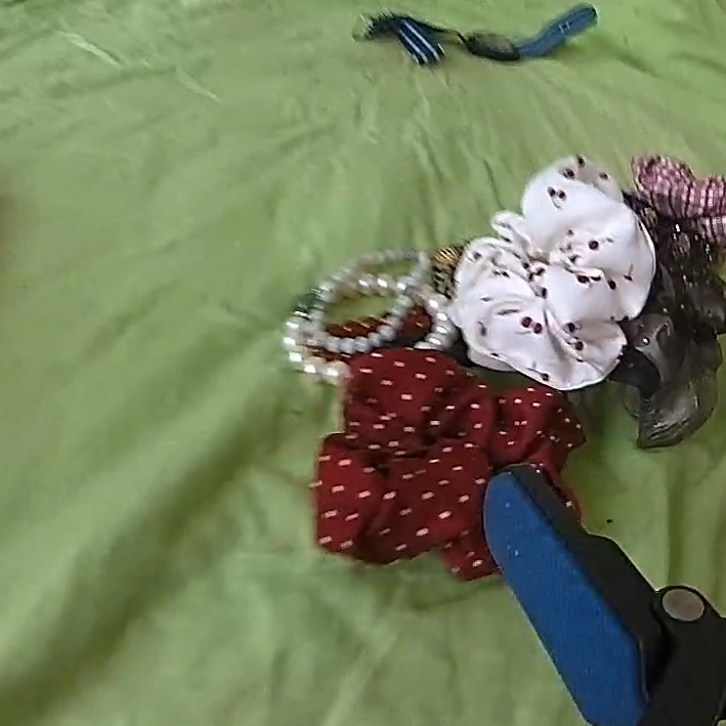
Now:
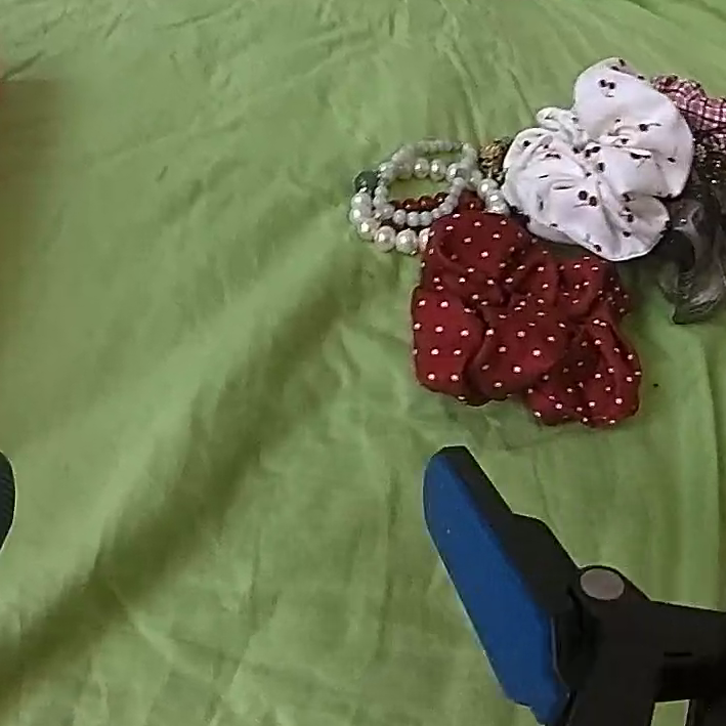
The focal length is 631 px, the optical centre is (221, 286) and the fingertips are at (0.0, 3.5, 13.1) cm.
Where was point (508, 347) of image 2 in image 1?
[413, 509]
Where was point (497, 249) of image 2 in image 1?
[421, 391]
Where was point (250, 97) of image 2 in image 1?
[193, 212]
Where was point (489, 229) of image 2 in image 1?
[413, 369]
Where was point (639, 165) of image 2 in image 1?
[587, 289]
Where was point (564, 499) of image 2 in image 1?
[479, 659]
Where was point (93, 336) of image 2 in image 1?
[6, 478]
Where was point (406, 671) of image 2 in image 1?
out of view
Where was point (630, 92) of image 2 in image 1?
[583, 202]
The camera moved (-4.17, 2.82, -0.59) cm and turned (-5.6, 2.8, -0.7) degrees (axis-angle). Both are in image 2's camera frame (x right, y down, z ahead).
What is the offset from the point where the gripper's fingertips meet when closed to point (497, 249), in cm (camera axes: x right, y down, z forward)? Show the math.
Match in image 1: (421, 391)
Lens distortion: too large to triangulate
Estimated depth ≈ 20.5 cm
Right of the camera ≈ 9.6 cm
Down from the camera ≈ -1.3 cm
From the fingertips = (right, down, depth) - fingertips = (9.6, -1.3, 20.5) - (0.0, 3.5, 13.1) = (9.6, -4.8, 7.4) cm
Would closing now pinch that exact spot? no
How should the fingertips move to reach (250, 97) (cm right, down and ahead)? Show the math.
Match in image 1: (193, 212)
Lens distortion: small
Corrected for the turn = (193, 212) rotated by (5.6, -2.8, 0.7) degrees = (163, 148)
Disparity in x = 163 - 250 = -87 px
Pixels from centre = 163 - 221 = -58 px
Depth = (focal length × move right - pixels from centre × move ahead) / disparity = (631 × (-4.17) - (-58) × (-0.59)) / (-87) = (-2631.27 - 34.22) / (-87) = -2665.49 / (-87) = 30.6 cm
Right of the camera ≈ 1.5 cm
Down from the camera ≈ -9.4 cm
From the fingertips = (right, down, depth) - fingertips = (1.5, -9.4, 30.6) - (0.0, 3.5, 13.1) = (1.5, -12.9, 17.5) cm
Would closing now pinch that exact spot? no
